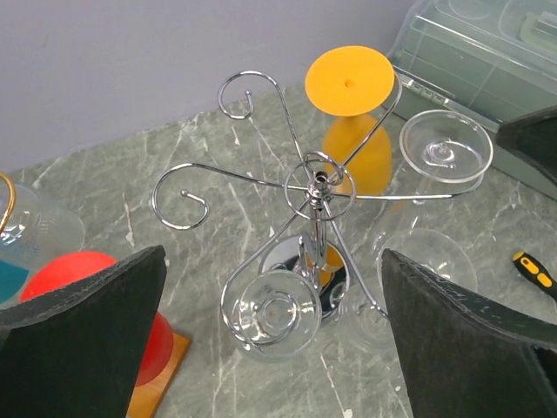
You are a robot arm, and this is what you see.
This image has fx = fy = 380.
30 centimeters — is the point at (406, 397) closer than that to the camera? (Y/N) N
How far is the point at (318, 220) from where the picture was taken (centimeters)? 29.9 centimeters
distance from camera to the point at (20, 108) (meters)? 0.602 meters
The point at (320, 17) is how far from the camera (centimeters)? 64.6 centimeters
